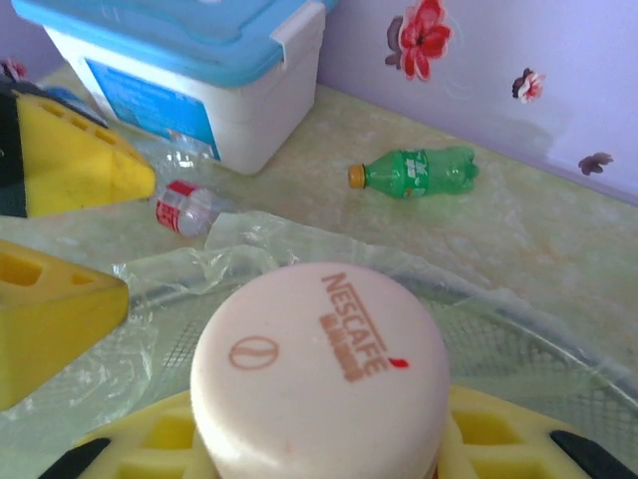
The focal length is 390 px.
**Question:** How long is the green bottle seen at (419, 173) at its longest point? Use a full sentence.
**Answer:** In real life, the green bottle seen at (419, 173) is about 16.3 cm long.

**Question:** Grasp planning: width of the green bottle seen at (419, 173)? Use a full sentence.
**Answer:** The green bottle seen at (419, 173) is roughly 5.4 cm across.

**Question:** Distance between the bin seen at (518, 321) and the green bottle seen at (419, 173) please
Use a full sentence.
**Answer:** The actual distance between the bin seen at (518, 321) and the green bottle seen at (419, 173) is close to 36.4 cm.

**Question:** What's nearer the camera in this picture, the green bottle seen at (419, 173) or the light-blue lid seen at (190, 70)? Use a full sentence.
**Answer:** Looking at the green bottle seen at (419, 173) and the light-blue lid seen at (190, 70), the camera sits closer to the light-blue lid.

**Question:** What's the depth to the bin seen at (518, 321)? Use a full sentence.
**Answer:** The range from the camera to the bin seen at (518, 321) is 12.8 cm.

